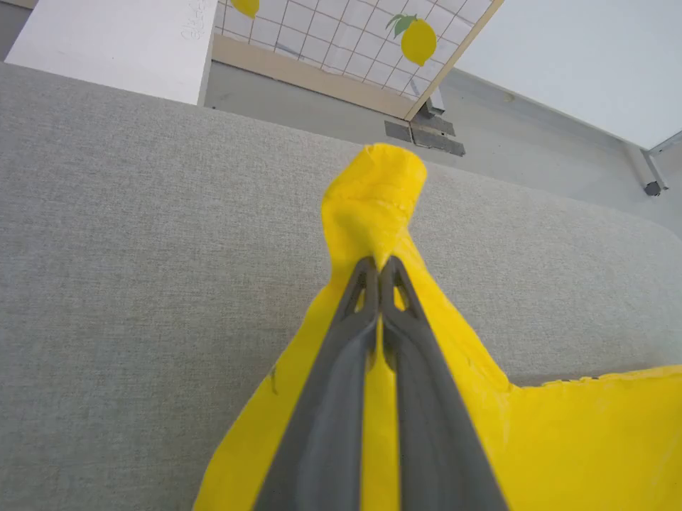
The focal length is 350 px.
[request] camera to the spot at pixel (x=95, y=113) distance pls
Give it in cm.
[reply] 21.6
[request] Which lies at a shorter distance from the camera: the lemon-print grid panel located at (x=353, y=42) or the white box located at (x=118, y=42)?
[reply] white box
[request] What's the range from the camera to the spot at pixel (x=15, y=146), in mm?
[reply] 187
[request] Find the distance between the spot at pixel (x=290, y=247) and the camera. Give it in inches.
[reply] 8.6
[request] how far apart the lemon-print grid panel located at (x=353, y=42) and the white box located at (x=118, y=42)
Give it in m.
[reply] 0.418
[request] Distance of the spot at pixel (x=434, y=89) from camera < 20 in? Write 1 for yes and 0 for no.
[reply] 0
